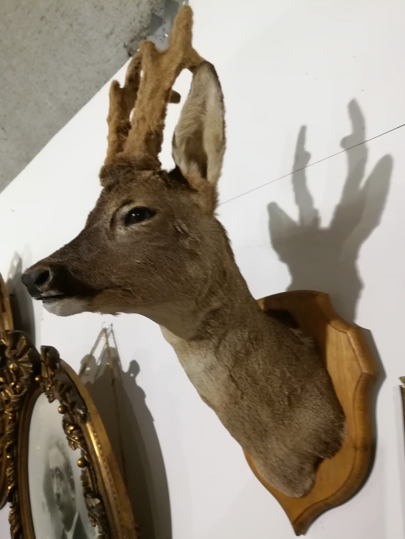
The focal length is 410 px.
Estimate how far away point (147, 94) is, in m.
0.407
